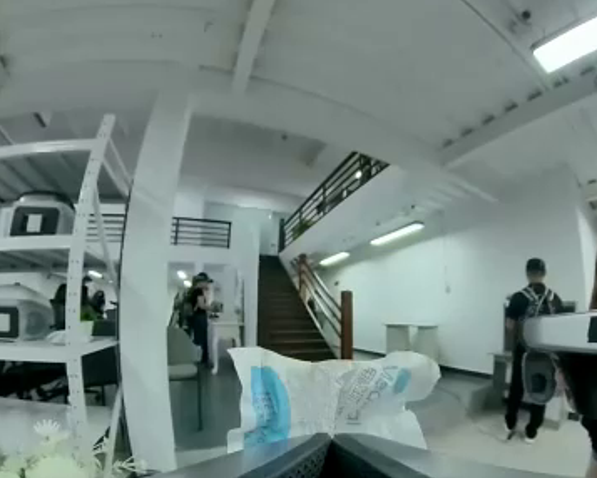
Prompt: what is distance of point (462, 418) to the camera
Response: 6.0 ft

Prompt: Who's closer to the camera, point (298, 106) or point (465, 223)?
Response: Point (298, 106)

Prompt: Distance of point (373, 236) from the lens?
Response: 16.2 ft

Prompt: Say which is nearer to the lens: point (243, 114) or point (139, 355).
Response: Point (139, 355)

